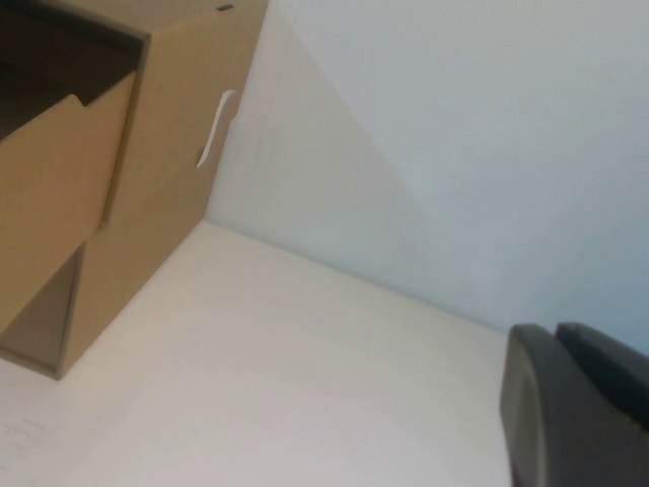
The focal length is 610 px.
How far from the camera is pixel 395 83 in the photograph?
0.707 m

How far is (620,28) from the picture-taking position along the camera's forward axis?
25.50 inches

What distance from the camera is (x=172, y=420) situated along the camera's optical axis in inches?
19.88

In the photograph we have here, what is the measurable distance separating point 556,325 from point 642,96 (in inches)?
12.12

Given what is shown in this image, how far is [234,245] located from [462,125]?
0.317m

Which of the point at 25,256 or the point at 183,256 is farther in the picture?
the point at 183,256

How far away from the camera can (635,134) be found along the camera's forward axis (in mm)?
695

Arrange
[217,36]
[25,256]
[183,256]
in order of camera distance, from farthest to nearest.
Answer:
[183,256]
[217,36]
[25,256]

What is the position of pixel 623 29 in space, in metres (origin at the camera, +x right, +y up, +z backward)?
(0.322, 0.232, -0.648)

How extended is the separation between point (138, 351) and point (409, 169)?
386mm

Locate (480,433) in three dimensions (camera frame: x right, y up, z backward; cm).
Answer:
(16.7, -18.7, -63.0)

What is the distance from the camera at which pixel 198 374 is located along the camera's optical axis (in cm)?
56.1

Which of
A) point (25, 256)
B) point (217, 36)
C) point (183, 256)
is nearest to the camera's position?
point (25, 256)

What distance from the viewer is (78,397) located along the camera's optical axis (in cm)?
49.3

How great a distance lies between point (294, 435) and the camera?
21.15 inches

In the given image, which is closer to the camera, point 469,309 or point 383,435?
point 383,435

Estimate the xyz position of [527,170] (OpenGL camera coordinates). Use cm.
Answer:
(25.1, 9.5, -73.1)

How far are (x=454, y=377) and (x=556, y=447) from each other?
653mm

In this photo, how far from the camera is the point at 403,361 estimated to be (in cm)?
69.4

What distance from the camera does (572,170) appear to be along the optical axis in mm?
723

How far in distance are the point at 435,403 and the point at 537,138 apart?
32.5 centimetres

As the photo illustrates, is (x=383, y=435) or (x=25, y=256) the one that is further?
(x=383, y=435)

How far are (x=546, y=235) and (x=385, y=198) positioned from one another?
203 millimetres
